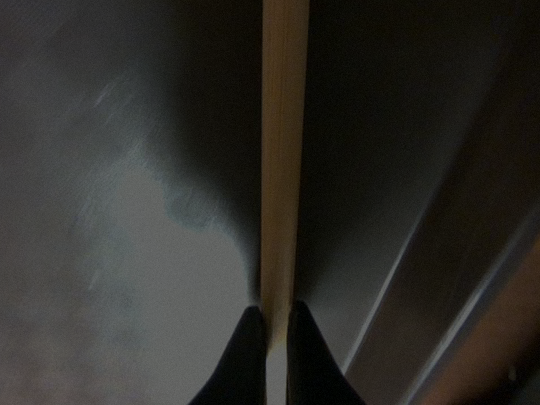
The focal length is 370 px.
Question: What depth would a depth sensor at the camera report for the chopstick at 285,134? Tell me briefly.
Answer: Depth: 7.5 cm.

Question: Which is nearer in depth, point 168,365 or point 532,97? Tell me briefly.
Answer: Point 532,97.

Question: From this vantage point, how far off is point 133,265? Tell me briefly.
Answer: Maybe 9.7 cm.

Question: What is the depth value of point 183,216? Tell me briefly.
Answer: Point 183,216 sits about 8.8 cm away.

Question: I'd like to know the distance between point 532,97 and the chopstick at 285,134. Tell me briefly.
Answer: Roughly 4.9 cm in a straight line.

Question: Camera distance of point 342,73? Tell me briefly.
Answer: Around 7.0 cm.

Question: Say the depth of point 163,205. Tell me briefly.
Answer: Somewhere near 8.7 cm.

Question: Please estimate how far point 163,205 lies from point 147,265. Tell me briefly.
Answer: Somewhere around 2.0 cm.

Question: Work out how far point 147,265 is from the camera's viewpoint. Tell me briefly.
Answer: The camera is 9.7 cm from point 147,265.

